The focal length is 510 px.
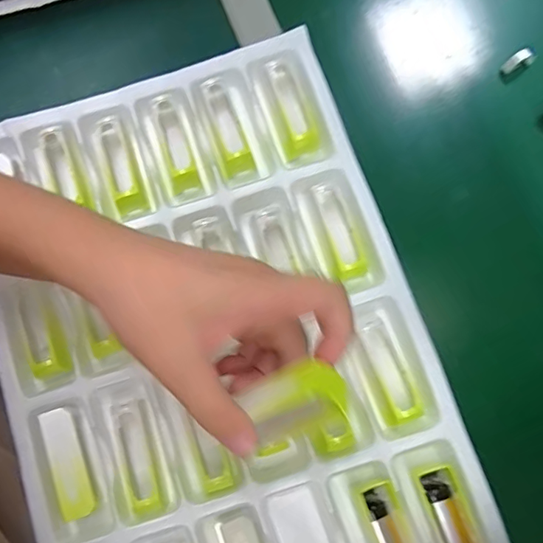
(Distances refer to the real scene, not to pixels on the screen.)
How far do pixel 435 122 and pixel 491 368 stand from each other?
0.897ft

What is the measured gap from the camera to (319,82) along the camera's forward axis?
0.440 meters

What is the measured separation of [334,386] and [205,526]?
193 mm

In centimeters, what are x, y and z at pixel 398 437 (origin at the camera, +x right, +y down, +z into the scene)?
(9.2, 12.3, 37.3)

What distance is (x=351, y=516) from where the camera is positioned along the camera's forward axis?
0.356 metres

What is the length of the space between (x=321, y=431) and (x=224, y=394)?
13.9 centimetres

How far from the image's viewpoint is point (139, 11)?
52.2cm

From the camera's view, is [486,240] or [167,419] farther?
[486,240]

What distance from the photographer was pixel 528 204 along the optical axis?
582 mm

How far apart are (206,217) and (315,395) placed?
0.679 ft

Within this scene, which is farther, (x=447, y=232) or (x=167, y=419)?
(x=447, y=232)

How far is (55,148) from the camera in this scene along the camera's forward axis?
41.8 cm

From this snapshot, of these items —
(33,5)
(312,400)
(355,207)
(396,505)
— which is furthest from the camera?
(33,5)

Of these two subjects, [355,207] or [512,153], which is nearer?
[355,207]

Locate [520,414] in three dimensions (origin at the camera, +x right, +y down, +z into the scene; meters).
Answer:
(0.263, 0.155, 0.560)

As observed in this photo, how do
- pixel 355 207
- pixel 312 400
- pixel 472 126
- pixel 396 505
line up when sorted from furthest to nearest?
pixel 472 126 > pixel 355 207 > pixel 396 505 > pixel 312 400

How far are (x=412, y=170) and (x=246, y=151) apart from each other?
245mm

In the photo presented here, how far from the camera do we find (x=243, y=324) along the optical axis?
246 millimetres

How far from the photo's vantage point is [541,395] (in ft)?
1.839

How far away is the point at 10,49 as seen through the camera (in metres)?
0.502

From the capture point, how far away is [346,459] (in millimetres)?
363

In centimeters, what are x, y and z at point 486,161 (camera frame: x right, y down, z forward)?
(22.5, -11.3, 58.2)

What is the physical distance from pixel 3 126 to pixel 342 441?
0.367 metres
